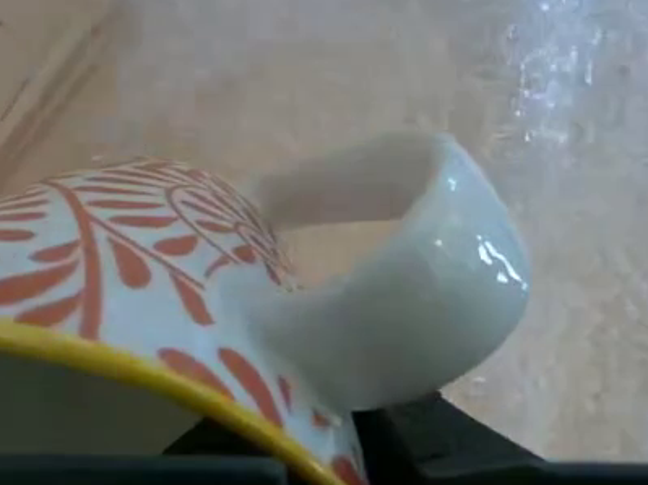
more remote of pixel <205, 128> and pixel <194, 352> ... pixel <205, 128>
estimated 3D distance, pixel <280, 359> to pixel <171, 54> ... 16.0 cm
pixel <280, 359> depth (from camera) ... 7.3 cm
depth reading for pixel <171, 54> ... 19.6 cm
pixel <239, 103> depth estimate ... 19.7 cm
